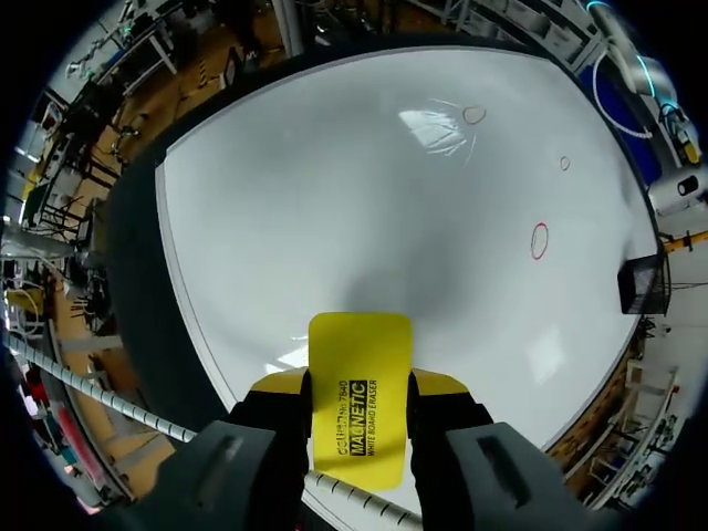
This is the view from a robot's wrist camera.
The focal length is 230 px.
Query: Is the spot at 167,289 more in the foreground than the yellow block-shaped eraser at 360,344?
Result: no
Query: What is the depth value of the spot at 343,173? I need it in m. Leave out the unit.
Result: 0.193
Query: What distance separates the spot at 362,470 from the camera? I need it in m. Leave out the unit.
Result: 0.083
